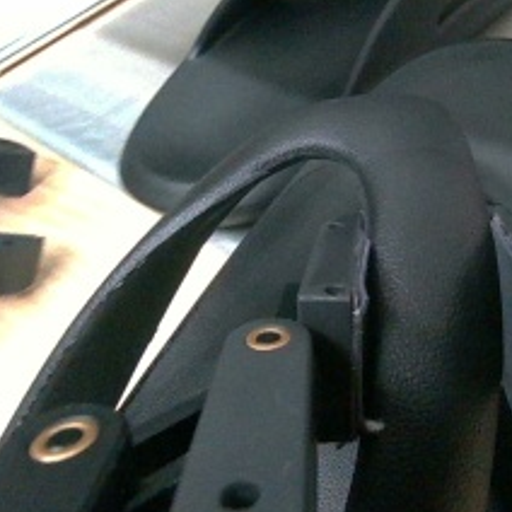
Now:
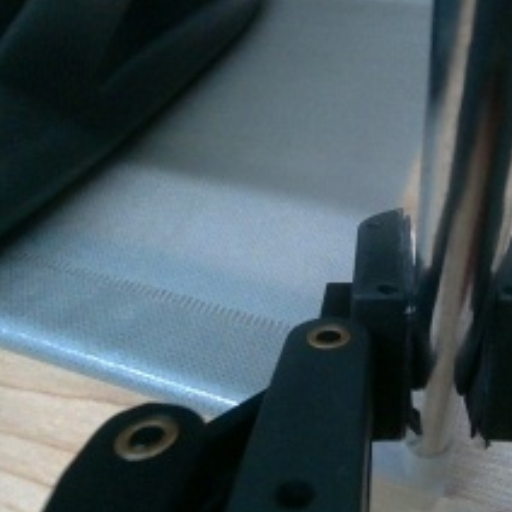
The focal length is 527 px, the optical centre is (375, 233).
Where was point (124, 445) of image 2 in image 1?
on the gripper
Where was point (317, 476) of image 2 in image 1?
on the gripper
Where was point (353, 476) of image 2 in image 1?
on the gripper
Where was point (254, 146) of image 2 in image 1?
out of view
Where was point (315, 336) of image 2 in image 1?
on the gripper
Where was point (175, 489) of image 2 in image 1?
on the gripper
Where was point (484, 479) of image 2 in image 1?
out of view
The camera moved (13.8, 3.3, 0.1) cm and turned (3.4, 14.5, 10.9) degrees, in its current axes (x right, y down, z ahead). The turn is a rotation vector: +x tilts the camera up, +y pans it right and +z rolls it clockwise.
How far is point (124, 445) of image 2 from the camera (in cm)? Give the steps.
Same point in image 1: it moves with the camera, so can't triangulate
Estimated depth ≈ 5.5 cm
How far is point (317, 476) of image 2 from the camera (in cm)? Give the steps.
Same point in image 1: it moves with the camera, so can't triangulate
Estimated depth ≈ 4.9 cm
